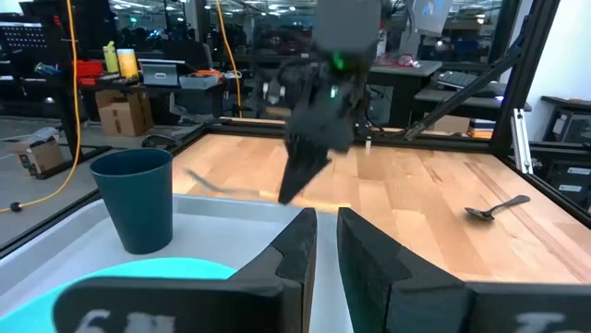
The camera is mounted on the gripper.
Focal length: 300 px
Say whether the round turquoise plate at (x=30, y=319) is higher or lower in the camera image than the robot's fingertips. Lower.
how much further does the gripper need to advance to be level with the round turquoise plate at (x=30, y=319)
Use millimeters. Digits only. 94
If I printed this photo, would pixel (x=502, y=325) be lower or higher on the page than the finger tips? Lower.
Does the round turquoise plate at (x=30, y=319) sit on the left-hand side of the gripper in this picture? Yes.
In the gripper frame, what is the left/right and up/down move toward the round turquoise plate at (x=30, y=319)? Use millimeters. left: 236; down: 148
